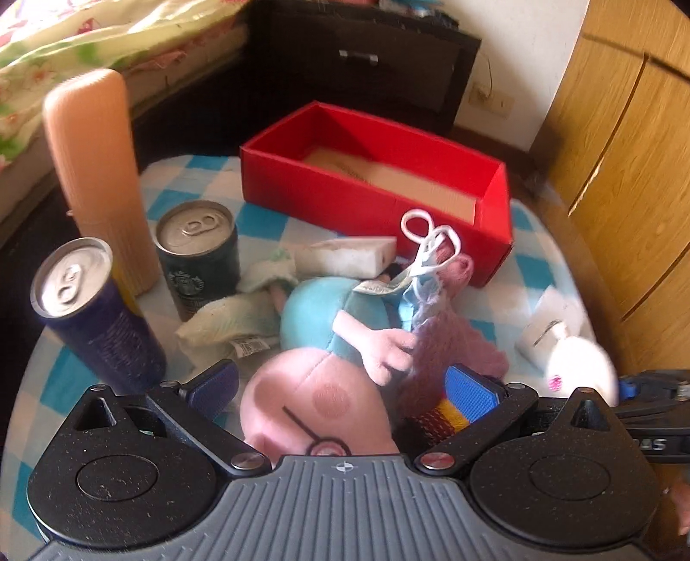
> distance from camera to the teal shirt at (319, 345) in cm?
18.1
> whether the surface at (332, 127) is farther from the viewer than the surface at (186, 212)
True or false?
True
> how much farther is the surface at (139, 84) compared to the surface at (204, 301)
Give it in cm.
13.1
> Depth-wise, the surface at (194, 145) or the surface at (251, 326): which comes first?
surface at (251, 326)
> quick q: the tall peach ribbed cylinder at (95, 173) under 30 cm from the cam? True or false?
True
